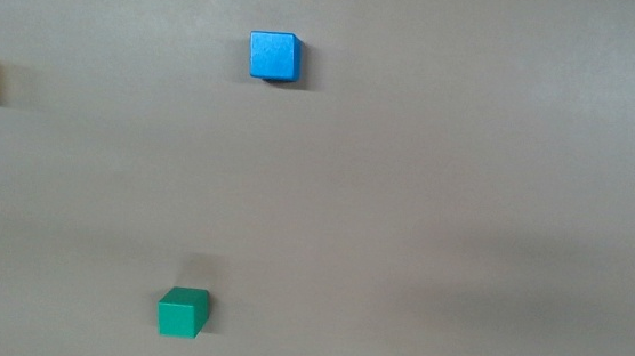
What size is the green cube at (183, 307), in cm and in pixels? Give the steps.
True span ≈ 6.8 cm
Endpoints: (183, 286), (183, 337)
Apparent span = 337 - 286 = 51 px
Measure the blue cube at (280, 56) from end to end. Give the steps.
True span ≈ 5.6 cm
Endpoints: (250, 56), (300, 57)
Apparent span = √((300 - 250)² + (57 - 56)²) = 50 px
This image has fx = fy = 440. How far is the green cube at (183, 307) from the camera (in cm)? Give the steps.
Distance from the camera = focal length · true span / apparent span = 440 · 6.8 / 51 = 58.7 cm
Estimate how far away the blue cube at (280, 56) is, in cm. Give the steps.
Distance from the camera = focal length · true span / apparent span = 440 · 5.6 / 50 = 49.3 cm
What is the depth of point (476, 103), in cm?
54.4
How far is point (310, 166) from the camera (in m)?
0.569
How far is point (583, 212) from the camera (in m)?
0.573
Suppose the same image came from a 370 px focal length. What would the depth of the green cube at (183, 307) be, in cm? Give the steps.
Distance from the camera = focal length · true span / apparent span = 370 · 6.8 / 51 = 49.3 cm
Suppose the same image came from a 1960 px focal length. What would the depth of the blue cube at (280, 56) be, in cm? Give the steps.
Distance from the camera = focal length · true span / apparent span = 1960 · 5.6 / 50 = 219.5 cm
